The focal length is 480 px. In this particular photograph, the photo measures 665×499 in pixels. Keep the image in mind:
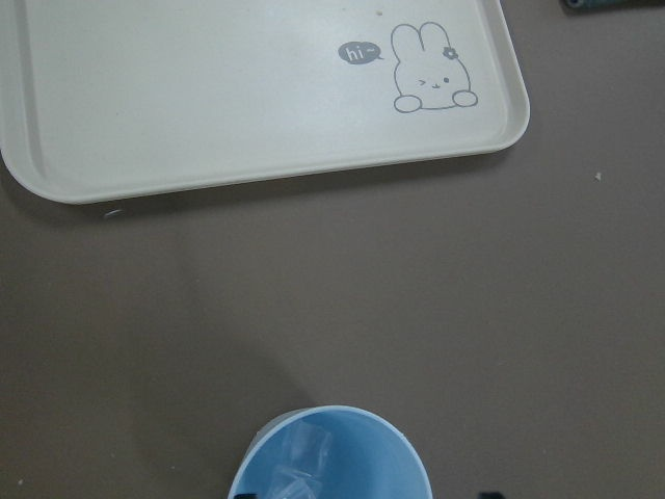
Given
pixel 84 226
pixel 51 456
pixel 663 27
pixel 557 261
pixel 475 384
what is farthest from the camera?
pixel 663 27

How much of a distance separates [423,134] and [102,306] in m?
0.210

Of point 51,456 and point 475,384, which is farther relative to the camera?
point 475,384

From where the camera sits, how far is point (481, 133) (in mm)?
315

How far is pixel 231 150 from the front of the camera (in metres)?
0.275

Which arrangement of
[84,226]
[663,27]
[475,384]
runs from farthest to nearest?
[663,27], [475,384], [84,226]

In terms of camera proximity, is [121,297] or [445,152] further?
[445,152]

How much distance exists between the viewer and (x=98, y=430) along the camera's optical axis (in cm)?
23.3

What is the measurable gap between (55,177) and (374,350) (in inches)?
7.60

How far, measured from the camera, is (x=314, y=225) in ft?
0.913

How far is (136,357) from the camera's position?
243mm

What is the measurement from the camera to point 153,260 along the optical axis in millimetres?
255

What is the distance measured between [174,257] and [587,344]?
0.254 meters

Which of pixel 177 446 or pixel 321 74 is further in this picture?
pixel 321 74

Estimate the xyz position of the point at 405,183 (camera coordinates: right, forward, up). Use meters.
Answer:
(0.045, 0.297, 0.042)

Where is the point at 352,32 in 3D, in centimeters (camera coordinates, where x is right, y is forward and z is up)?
(1.3, 31.0, 14.1)

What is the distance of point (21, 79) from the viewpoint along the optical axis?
10.09 inches

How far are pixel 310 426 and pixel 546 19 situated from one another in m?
0.324

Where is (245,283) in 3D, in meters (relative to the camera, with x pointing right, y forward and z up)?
(-0.047, 0.263, -0.017)

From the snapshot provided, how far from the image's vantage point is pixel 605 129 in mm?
341

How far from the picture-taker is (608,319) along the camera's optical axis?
1.015ft

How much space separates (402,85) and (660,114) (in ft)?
0.666

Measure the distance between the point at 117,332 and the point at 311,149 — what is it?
14.5 centimetres
